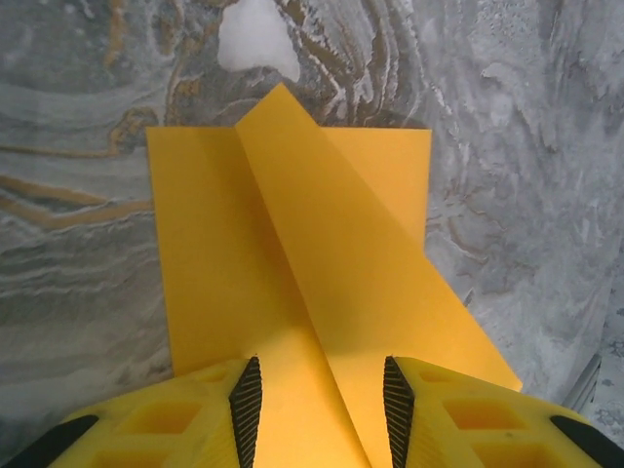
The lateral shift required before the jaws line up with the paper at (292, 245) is 0.3 inches to the left.
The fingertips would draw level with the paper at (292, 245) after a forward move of 0.7 inches.
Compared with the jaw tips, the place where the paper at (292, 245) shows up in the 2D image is higher.
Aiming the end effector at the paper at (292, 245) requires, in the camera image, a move up.
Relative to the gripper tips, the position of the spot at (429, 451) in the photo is lower.
